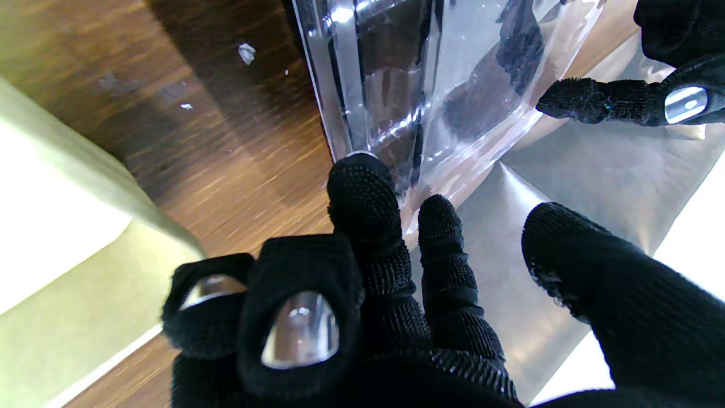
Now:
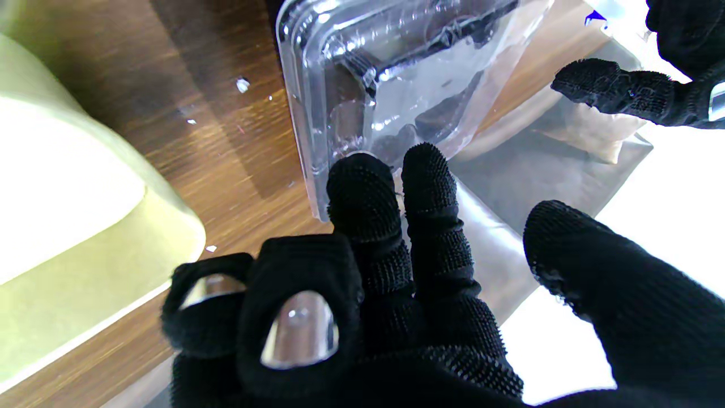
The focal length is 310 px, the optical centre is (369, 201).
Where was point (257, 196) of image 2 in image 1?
[286, 201]
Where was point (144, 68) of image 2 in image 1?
[107, 28]
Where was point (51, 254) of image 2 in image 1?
[39, 284]
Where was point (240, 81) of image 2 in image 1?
[242, 47]
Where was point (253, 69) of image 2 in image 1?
[257, 29]
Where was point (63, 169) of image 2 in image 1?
[24, 175]
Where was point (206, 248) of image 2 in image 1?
hidden
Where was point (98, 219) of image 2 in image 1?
[90, 238]
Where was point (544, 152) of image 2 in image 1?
[611, 131]
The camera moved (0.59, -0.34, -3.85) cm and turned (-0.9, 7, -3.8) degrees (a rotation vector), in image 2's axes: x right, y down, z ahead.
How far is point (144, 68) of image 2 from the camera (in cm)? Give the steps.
Match in image 1: (107, 28)
Lens distortion: small
Without the rotation = (107, 28) rotated by (0.9, -7, 3.8) degrees = (46, -21)
Shift in x = 46 − 144 = -98 px
Pixels from centre = 46 − 369 = -323 px
Depth = (focal length × move right − pixels from centre × move ahead) / shift = (310 × 0.59 − (-323) × (-3.85)) / (-98) = (182.9 − 1243.55) / (-98) = -1060.65 / (-98) = 10.8 cm
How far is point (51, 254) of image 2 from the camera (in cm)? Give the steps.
Match in image 1: (39, 284)
Lens distortion: too large to triangulate
Depth ≈ 13.3 cm
